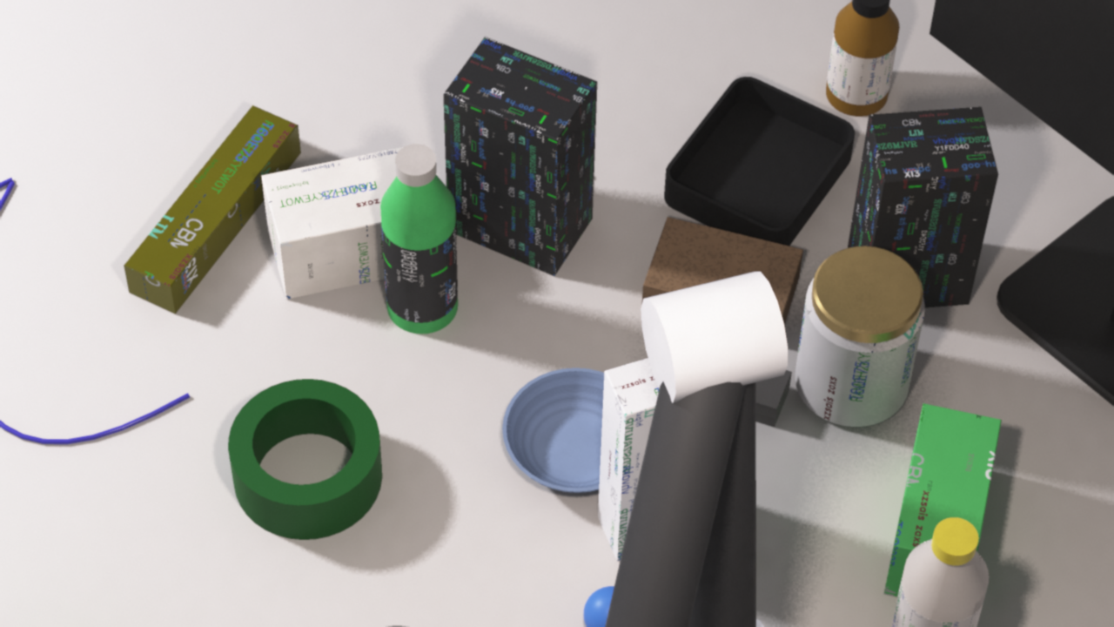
Please report the distance between the lens and the bottle near (943, 580). Tell me briefly.
Answer:
I'd say 1.83 m.
Please report the distance between the lens and point (409, 76). Tell me briefly.
Answer:
I'd say 2.26 m.
Please report the distance between the lens and point (815, 368). Tell me briefly.
Answer:
I'd say 2.02 m.
